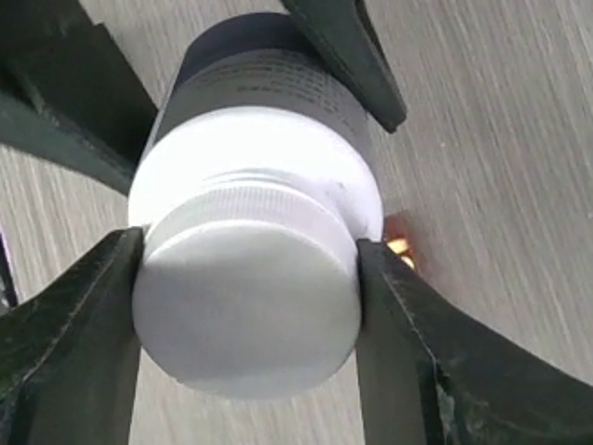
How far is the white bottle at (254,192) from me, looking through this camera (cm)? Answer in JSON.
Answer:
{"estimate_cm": 12.9}
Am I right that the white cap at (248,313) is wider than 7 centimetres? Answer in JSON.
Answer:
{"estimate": false}
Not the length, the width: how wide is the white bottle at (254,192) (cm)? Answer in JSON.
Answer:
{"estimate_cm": 4.9}
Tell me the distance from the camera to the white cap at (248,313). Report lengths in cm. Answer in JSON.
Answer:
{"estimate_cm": 13.1}
